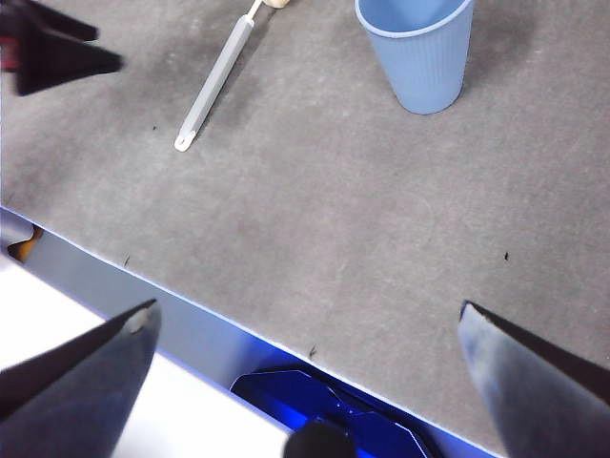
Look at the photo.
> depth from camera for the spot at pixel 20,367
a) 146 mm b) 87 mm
b)
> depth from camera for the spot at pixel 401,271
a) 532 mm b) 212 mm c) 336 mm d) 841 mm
c)
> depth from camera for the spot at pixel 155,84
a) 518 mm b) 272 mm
a)
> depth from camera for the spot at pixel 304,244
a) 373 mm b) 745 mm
a)
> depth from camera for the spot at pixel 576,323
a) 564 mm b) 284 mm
b)
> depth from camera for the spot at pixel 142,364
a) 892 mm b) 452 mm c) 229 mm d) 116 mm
d)
